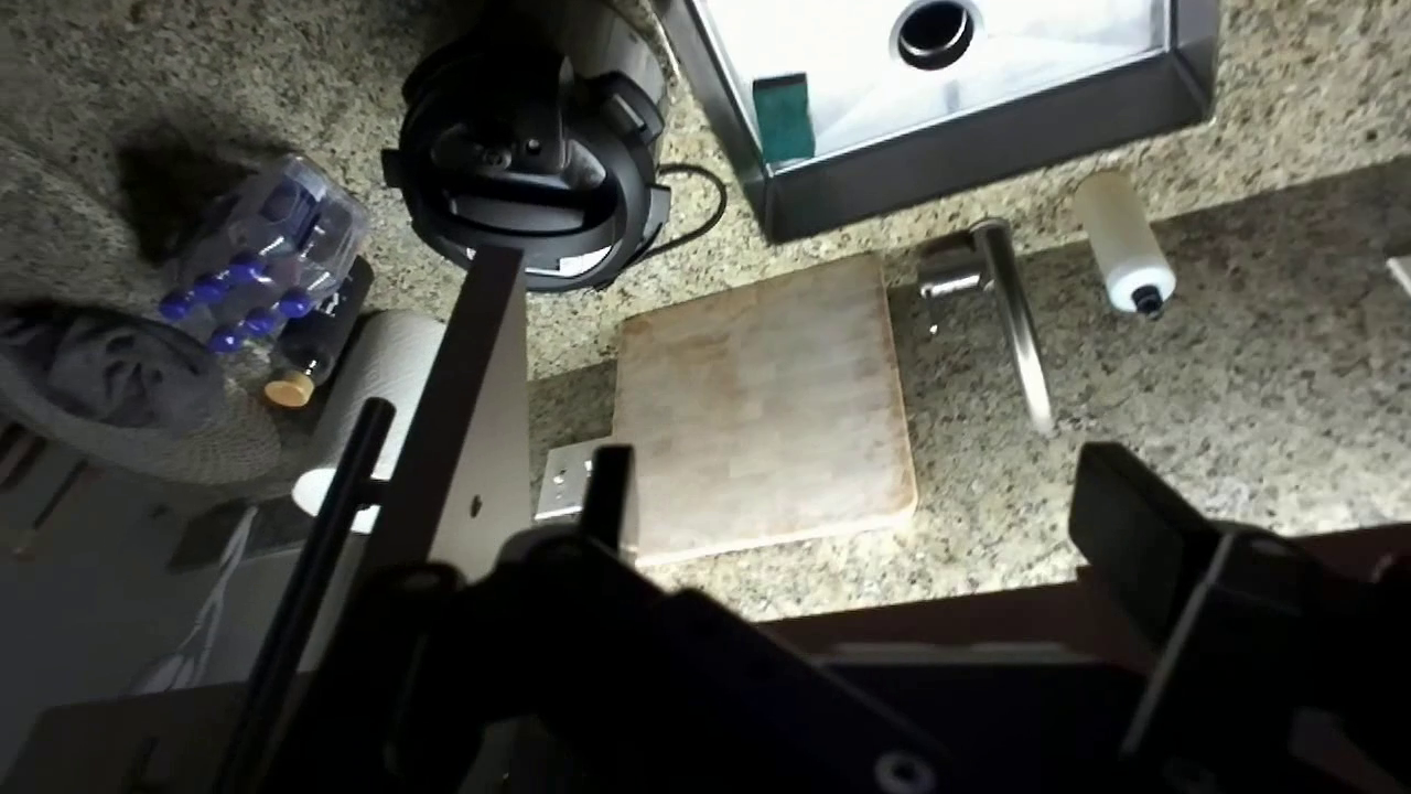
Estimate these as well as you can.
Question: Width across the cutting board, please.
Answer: 37.5 cm.

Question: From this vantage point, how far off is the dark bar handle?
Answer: 26.4 cm.

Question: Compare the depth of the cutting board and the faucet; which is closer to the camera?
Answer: The faucet.

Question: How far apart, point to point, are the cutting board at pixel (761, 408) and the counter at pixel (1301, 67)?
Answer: 68.6 cm.

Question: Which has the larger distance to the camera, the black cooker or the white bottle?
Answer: The white bottle.

